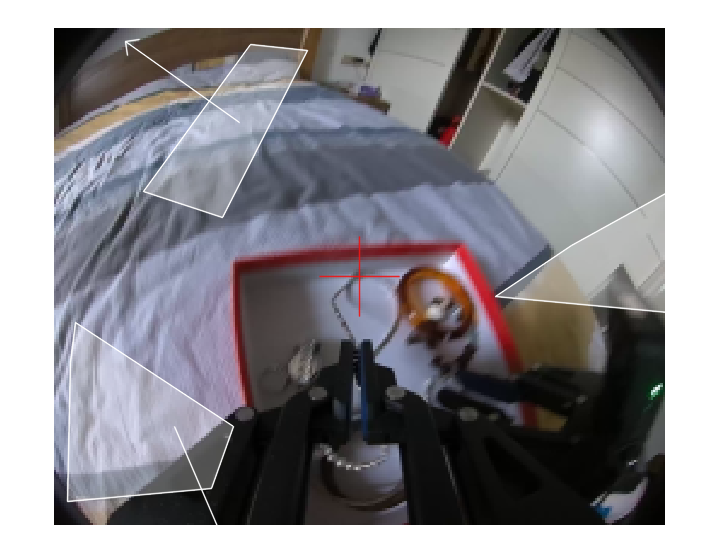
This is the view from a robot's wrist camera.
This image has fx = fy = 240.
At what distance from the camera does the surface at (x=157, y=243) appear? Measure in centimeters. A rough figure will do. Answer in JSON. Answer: {"value_cm": 17}
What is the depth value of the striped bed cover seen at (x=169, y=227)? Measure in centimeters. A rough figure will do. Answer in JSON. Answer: {"value_cm": 19}
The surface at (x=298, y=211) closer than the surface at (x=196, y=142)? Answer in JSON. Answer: {"value": true}
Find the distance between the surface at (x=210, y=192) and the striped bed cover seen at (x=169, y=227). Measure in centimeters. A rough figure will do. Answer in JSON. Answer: {"value_cm": 7}
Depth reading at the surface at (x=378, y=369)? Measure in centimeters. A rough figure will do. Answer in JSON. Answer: {"value_cm": 10}
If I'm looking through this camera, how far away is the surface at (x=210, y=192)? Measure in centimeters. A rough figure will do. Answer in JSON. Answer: {"value_cm": 23}
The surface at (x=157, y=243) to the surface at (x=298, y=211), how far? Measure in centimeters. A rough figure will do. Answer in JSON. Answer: {"value_cm": 16}
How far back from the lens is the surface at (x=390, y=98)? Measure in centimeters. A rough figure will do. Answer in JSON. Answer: {"value_cm": 126}
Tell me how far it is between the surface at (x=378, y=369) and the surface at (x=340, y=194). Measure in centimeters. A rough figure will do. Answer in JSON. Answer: {"value_cm": 22}
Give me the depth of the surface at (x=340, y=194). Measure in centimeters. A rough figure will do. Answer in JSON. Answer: {"value_cm": 27}
